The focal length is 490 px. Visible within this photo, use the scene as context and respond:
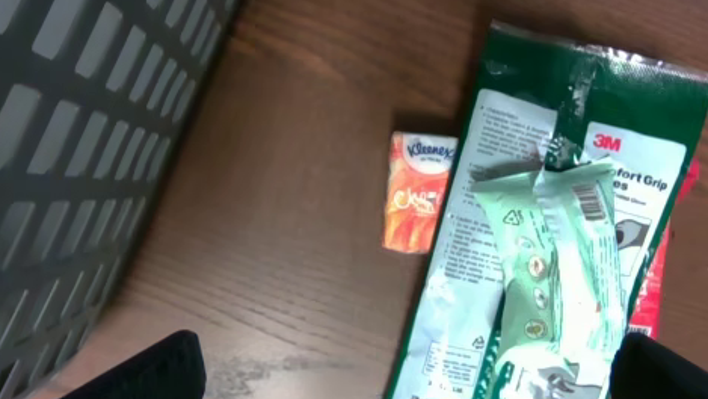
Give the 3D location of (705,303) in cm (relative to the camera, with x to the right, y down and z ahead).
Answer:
(25.3, 7.5, 32.9)

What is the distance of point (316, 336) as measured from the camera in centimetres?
33.4

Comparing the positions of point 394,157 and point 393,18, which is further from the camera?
point 393,18

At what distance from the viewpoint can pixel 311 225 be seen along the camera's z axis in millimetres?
336

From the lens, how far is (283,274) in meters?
0.336

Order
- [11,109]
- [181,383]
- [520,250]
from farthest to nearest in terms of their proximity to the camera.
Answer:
1. [520,250]
2. [11,109]
3. [181,383]

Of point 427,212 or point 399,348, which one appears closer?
point 427,212

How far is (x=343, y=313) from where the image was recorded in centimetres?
33.4

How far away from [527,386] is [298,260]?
16.8 cm

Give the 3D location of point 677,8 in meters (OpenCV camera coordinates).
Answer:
(0.240, -0.142, 0.336)

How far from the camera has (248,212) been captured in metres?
0.338

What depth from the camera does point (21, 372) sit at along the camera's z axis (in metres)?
0.238

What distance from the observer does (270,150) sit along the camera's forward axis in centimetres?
33.8

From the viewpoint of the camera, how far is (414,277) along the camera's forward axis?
1.096ft

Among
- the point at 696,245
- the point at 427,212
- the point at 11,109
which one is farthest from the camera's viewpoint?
the point at 696,245

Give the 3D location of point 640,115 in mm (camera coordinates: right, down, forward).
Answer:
(173, -51, 278)

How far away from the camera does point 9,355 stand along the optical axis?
21.8cm

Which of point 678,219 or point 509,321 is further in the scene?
point 678,219

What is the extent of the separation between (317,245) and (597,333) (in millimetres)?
184

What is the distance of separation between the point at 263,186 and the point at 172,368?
0.250 metres

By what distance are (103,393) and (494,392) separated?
27.7 cm

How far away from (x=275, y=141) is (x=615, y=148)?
8.57 inches

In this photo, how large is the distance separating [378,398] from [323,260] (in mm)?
99
